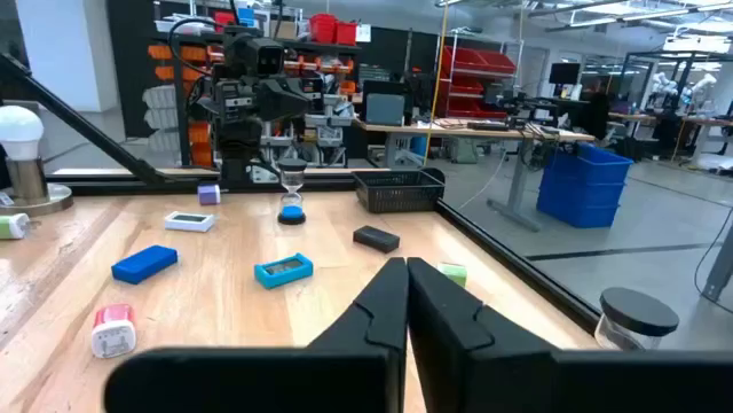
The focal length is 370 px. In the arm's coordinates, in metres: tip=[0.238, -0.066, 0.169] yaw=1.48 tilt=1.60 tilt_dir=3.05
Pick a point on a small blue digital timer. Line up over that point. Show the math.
Small blue digital timer: pixel (276, 273)
Where the gripper would land: below the image
Offset right in the image ≈ -0.104 m
Offset up in the image ≈ 0.283 m
Image right, in the arm's axes = (cos(yaw), sin(yaw)) = (cos(1.48), sin(1.48)) = (0.091, 0.996)
Image up, in the arm's axes = (-sin(yaw), cos(yaw)) = (-0.996, 0.091)
Move = offset right · image right + offset up · image up = -0.104 · (0.091, 0.996) + 0.283 · (-0.996, 0.091) = (-0.291, -0.078) m
Goal = tip + move = (0.238, -0.066) + (-0.291, -0.078) = (-0.053, -0.144) m
Distance to move = √((-0.291)² + (-0.078)²) = 0.301 m
Lined up to begin with (within 0.02 m)? 0.301 ≥ 0.02, so no
